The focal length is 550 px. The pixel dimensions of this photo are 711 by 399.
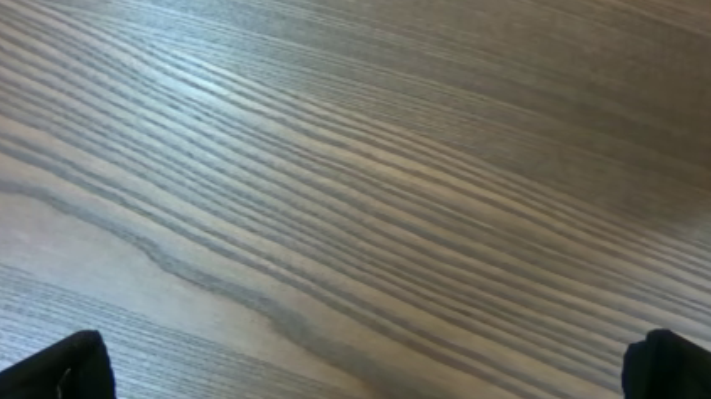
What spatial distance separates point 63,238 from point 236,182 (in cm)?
10.6

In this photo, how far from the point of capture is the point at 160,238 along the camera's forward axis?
32.5cm

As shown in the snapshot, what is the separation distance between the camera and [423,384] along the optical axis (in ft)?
1.031

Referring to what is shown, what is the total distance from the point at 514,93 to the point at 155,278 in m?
0.237

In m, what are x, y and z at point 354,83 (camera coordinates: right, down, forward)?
(0.000, -0.070, 0.325)

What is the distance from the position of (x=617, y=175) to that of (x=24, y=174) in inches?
13.84

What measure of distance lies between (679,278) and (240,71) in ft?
0.939

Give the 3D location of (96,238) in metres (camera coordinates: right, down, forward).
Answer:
(-0.151, 0.022, 0.327)

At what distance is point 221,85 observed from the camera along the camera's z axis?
328mm

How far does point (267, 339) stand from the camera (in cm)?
31.9

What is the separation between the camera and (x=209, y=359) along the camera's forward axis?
32.0 cm

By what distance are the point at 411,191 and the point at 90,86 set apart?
0.203 meters

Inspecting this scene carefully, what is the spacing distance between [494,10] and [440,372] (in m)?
0.216

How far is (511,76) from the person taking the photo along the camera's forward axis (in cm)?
32.1

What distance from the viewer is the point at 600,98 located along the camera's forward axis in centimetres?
31.8

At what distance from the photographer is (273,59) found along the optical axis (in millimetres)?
328

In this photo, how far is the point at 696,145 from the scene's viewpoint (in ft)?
1.032

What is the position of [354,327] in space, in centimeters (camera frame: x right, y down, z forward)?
(0.0, 7.3, 31.8)
